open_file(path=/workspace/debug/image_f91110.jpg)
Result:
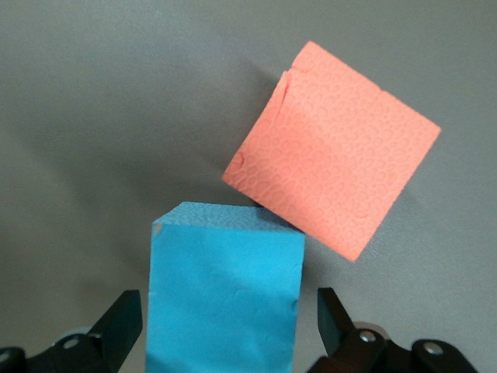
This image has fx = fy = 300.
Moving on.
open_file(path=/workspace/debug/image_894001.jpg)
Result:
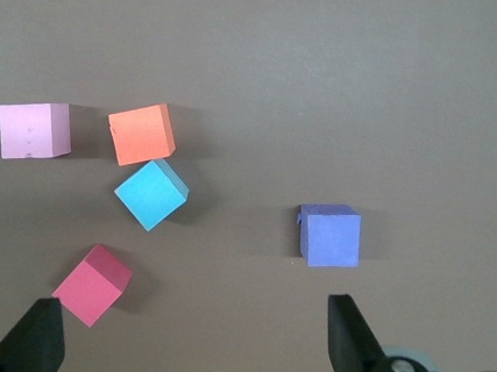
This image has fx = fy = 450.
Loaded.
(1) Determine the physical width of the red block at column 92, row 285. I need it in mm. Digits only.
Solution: 80
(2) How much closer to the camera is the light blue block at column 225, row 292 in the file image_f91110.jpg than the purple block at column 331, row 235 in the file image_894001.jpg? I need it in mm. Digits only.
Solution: 398
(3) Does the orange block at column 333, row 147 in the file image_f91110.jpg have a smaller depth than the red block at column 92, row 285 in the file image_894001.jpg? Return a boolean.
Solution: True
